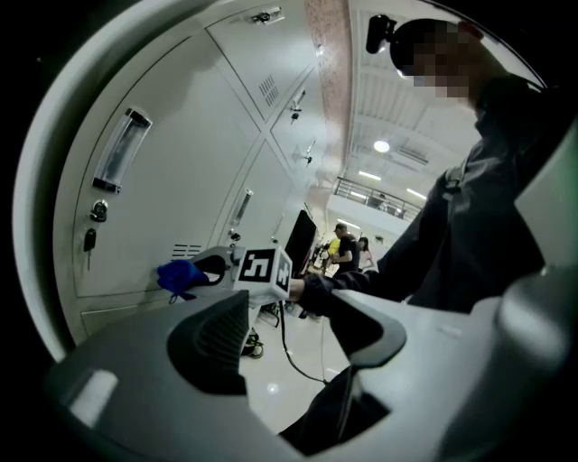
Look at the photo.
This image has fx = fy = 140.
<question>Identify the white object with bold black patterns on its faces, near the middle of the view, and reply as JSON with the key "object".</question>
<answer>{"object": "marker cube"}</answer>
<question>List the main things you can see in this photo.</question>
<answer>There are grey metal lockers with keys, a bundled blue item, a white cube with black markings, a person in dark clothing, people in the background, ceiling lights and a gripper.</answer>
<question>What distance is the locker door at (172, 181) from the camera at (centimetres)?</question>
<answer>about 17.3cm</answer>
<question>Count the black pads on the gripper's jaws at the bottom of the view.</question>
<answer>There are two black pads, one on each jaw.</answer>
